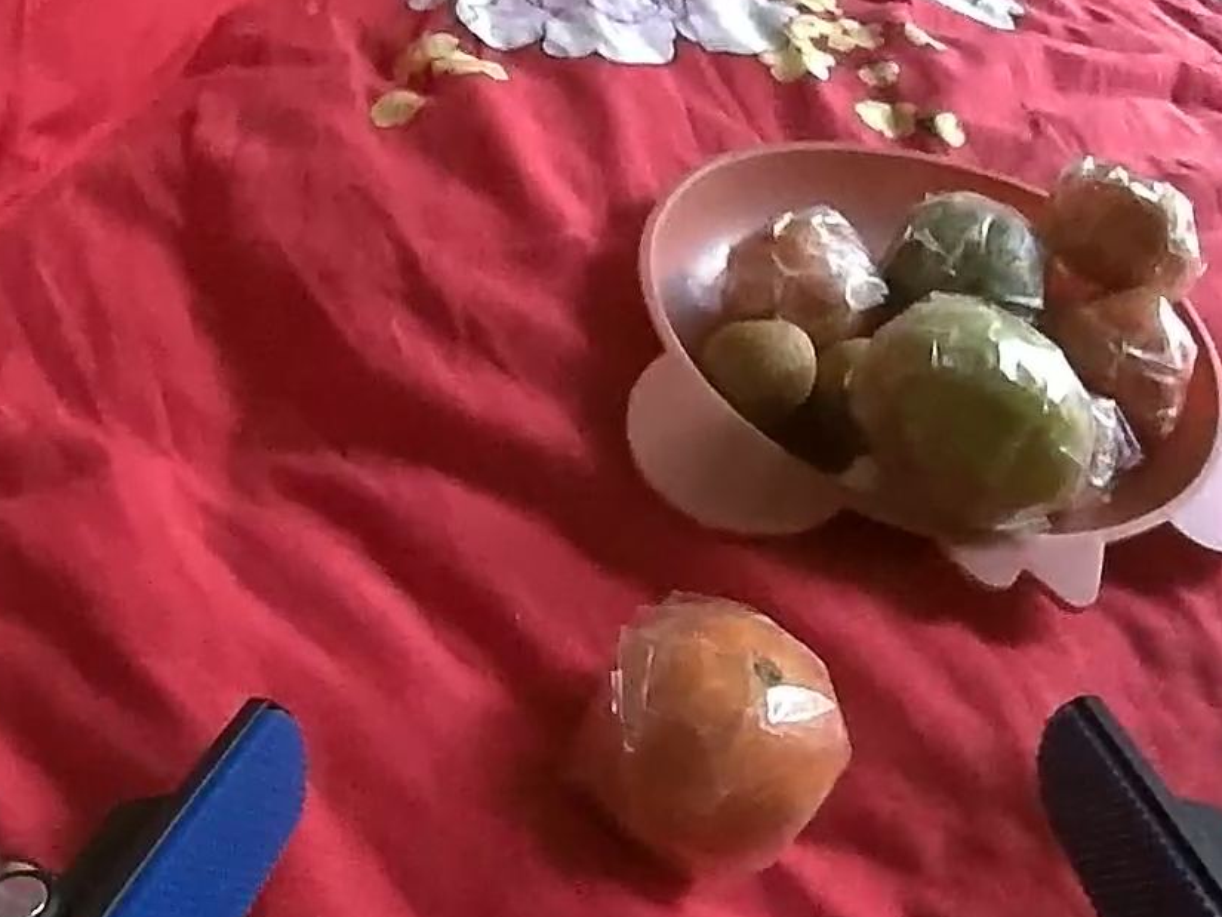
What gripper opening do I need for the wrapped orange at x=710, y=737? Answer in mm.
37 millimetres
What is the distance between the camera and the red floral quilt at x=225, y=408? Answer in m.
0.185 metres or so.
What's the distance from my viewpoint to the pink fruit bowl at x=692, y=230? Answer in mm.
216 millimetres.
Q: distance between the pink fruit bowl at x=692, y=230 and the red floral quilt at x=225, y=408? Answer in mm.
Straight line: 117 millimetres.
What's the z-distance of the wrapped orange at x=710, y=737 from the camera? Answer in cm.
It's roughly 12.2 centimetres from the lens.
